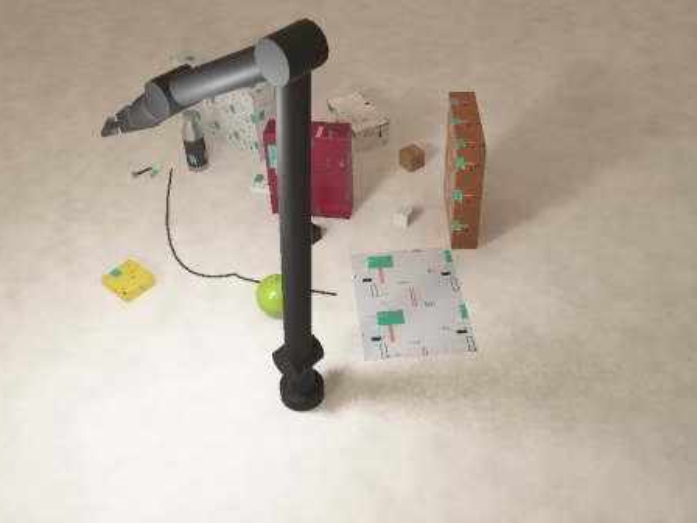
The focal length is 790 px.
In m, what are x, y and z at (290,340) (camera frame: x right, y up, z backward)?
(-0.094, -0.126, -1.273)

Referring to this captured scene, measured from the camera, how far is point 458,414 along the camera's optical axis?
4.466 ft

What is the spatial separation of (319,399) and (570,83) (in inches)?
49.96

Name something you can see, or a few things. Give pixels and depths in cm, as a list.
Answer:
- bottle [193, 142]: 186.6 cm
- box [128, 280]: 159.8 cm

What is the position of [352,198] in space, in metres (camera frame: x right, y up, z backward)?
(0.008, 0.142, -1.781)

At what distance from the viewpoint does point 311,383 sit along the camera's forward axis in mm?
1365

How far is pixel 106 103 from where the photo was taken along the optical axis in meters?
2.190

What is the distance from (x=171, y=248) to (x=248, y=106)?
1.301 ft

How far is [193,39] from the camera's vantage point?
2467mm

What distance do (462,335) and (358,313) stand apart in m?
0.205

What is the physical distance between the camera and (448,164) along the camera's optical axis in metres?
1.692

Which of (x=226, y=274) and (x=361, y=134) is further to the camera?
(x=361, y=134)

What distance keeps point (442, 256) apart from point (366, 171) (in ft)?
1.140

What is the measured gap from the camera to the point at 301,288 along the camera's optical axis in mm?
1184

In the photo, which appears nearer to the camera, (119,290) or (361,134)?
(119,290)

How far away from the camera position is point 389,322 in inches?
60.08

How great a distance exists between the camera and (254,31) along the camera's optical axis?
8.176ft
